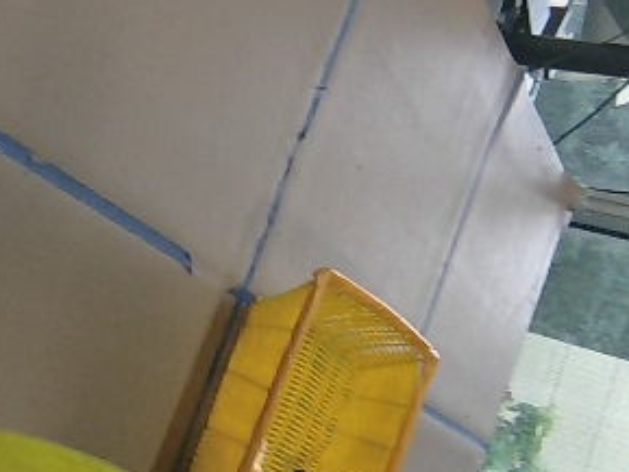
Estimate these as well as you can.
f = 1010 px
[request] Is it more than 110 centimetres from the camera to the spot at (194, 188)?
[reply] No
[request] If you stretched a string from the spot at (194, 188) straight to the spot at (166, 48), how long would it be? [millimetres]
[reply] 108 millimetres or so.
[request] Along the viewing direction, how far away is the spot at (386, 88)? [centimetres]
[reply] Maybe 93.0 centimetres.
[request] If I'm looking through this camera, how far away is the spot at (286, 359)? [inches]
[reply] About 29.2 inches from the camera.
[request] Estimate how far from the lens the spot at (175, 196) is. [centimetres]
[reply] 68.1 centimetres, roughly.
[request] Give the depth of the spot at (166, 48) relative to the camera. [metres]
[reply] 0.634 metres from the camera.
